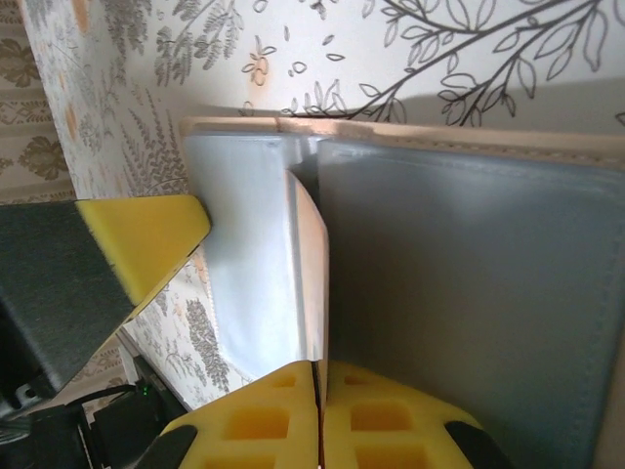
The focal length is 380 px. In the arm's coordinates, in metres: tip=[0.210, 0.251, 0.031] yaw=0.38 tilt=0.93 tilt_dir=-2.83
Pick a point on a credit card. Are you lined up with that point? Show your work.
Credit card: pixel (308, 264)
Where the gripper would land if lowered vertically: (355, 359)
Error right in the image ≈ -0.016 m
Error up in the image ≈ 0.022 m
Image right, in the arm's axes = (cos(yaw), sin(yaw)) = (cos(0.38), sin(0.38)) = (0.929, 0.371)
Image up, in the arm's axes = (-sin(yaw), cos(yaw)) = (-0.371, 0.929)
Move = error right × image right + error up × image up = -0.016 × (0.929, 0.371) + 0.022 × (-0.371, 0.929) = (-0.023, 0.015) m
New position = tip + move = (0.210, 0.251) + (-0.023, 0.015) = (0.187, 0.266) m
Distance to move = √((-0.023)² + 0.015²) = 0.027 m
Lined up (within 0.02 m)? 0.027 ≥ 0.02, so no
